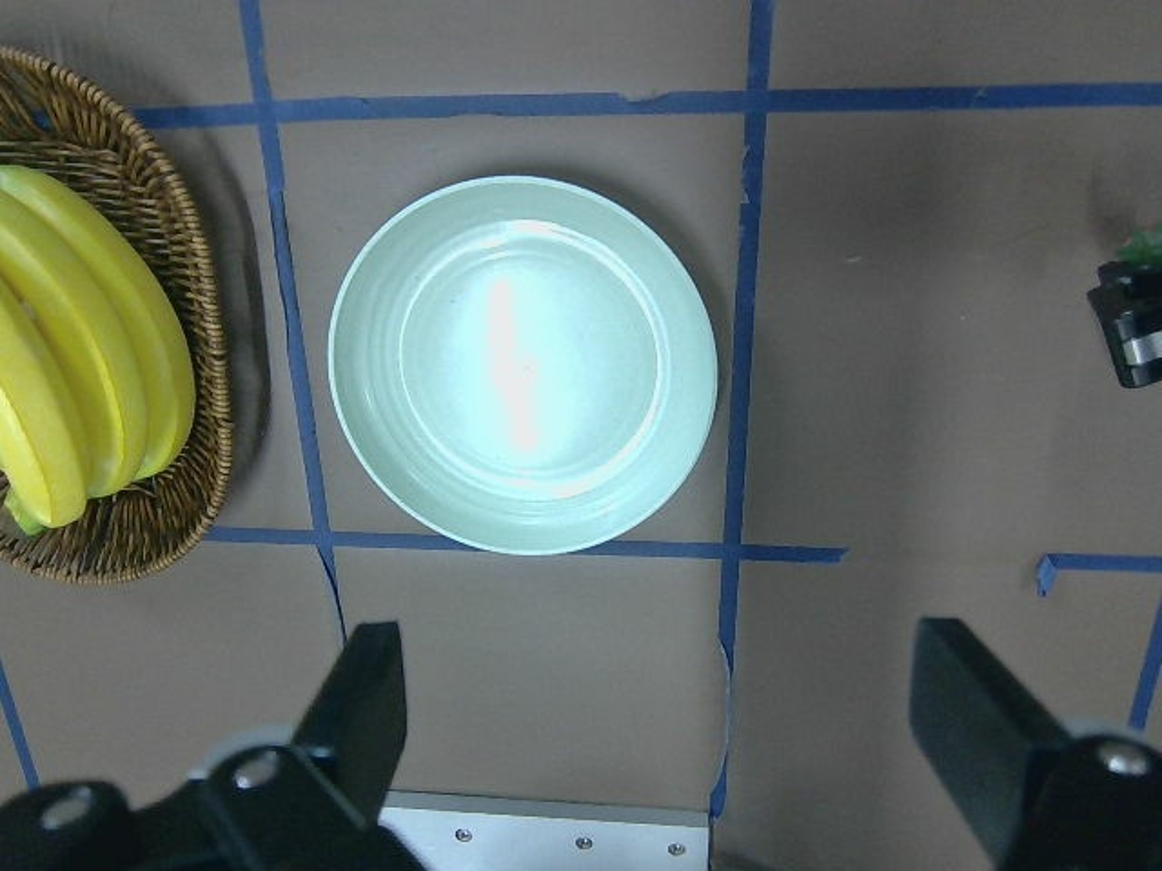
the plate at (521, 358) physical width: 19.5cm
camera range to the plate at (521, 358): 43.9cm
